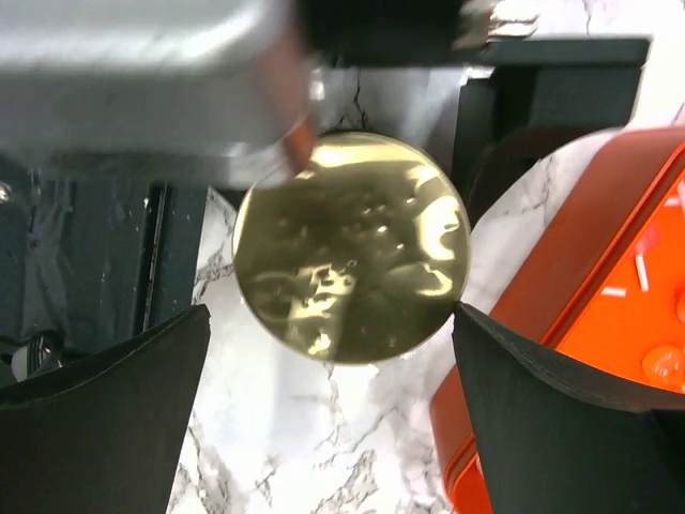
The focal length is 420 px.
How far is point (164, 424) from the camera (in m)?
0.112
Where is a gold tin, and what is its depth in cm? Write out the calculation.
Location: (350, 252)
Edge pixels: (262, 323), (449, 181)
Span in the image = sqrt((449 - 262)^2 + (323 - 181)^2) = 235 px
True span: about 8.0 cm
Distance = focal length * true span / span in the image = 420 * 8.0 / 235 = 14.3 cm
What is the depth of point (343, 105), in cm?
19.4
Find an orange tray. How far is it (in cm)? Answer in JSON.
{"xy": [576, 299], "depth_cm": 15.4}
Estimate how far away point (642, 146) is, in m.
0.160
